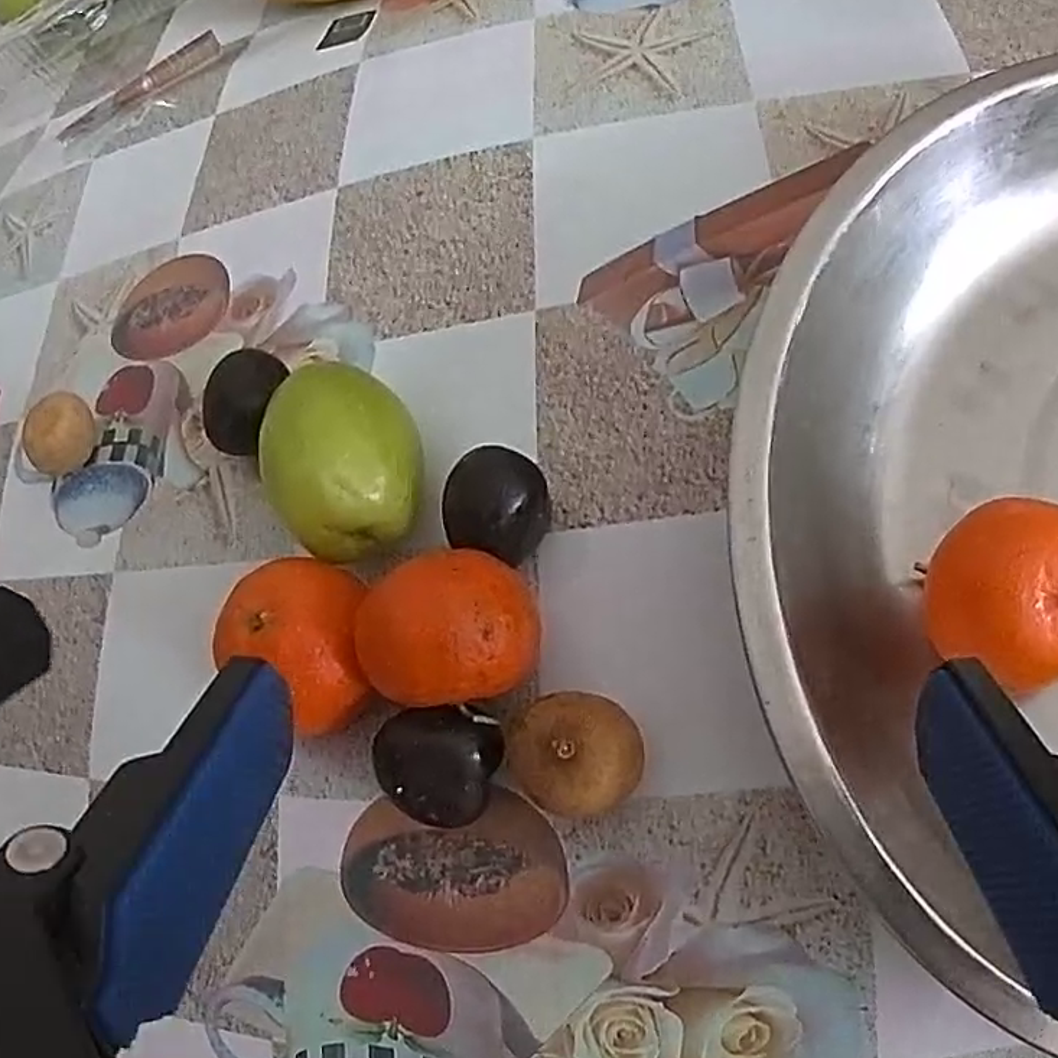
To centre the green mango in the shot, which way should the camera pan, right or left?
=> left
If your eyes travel down the frame, which of the small yellow-brown fruit located at x=58, y=429 or the brown fruit located at x=578, y=749 is the final one they meet?
=> the brown fruit
In the camera image, which way does the gripper travel when it goes straight from the small yellow-brown fruit located at x=58, y=429 over to the green mango: right or left?
=> right
As a shutter curtain closes across the frame starting from the right, which is hidden last, the small yellow-brown fruit located at x=58, y=429 or the brown fruit located at x=578, y=749?
=> the small yellow-brown fruit
